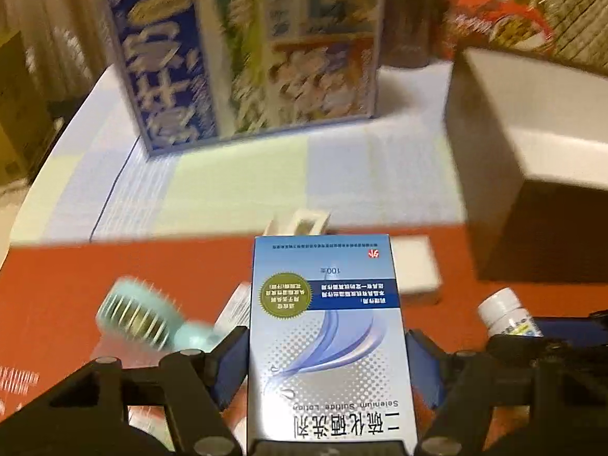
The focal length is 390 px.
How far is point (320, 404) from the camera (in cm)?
12.2
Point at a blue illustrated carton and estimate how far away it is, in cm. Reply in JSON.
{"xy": [329, 365], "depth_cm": 12.9}
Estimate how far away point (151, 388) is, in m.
0.085
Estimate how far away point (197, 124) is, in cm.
39.9
